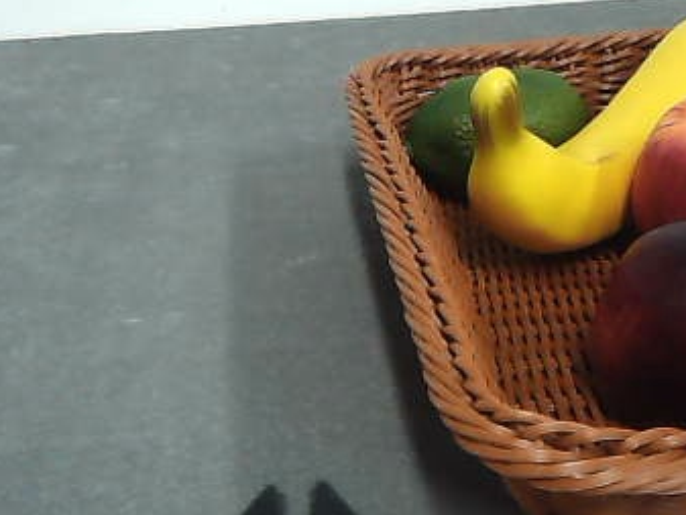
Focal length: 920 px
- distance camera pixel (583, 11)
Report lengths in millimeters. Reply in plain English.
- 715 millimeters.
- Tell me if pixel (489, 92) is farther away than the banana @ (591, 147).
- nope
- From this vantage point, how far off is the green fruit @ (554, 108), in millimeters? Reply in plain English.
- Roughly 402 millimeters from the viewpoint.
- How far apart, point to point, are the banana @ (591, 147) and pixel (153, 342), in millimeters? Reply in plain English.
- Somewhere around 187 millimeters.
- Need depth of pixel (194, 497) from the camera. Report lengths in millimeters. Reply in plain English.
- The depth is 285 millimeters.
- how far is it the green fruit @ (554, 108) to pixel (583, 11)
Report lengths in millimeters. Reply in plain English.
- roughly 348 millimeters
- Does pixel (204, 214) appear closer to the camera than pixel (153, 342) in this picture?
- nope
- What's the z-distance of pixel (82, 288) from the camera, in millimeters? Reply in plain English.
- It's roughly 392 millimeters from the lens.
